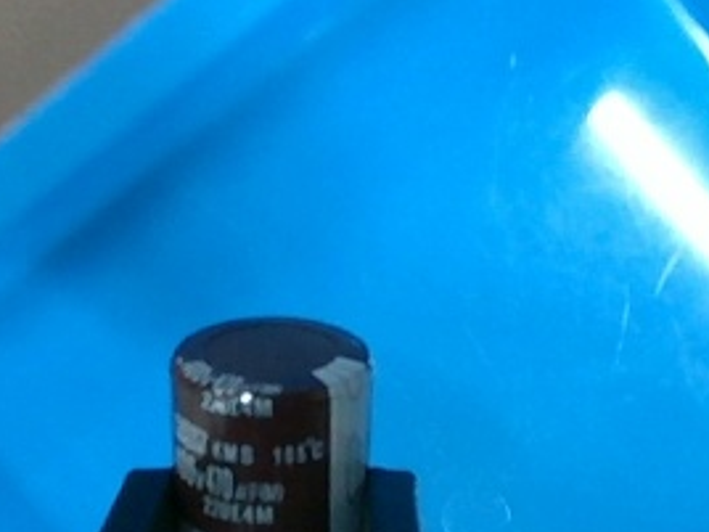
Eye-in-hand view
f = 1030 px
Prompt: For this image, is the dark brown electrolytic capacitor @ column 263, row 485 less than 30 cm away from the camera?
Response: yes

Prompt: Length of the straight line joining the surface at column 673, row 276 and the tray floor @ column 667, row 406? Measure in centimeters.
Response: 3.1 cm

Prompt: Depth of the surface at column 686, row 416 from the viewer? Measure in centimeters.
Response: 24.1 cm

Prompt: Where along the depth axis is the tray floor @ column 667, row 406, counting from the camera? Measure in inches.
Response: 9.5 in

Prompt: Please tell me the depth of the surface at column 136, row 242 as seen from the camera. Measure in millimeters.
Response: 229 mm

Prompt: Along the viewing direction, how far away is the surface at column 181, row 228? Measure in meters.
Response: 0.228 m

